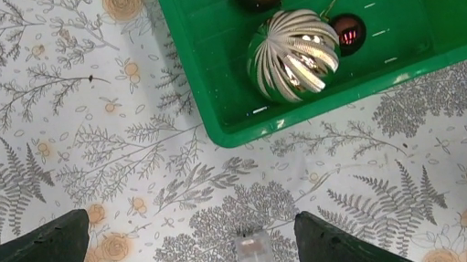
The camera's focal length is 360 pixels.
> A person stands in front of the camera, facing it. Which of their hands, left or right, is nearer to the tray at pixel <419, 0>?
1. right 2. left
2.
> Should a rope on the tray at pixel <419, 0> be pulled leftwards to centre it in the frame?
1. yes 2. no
1.
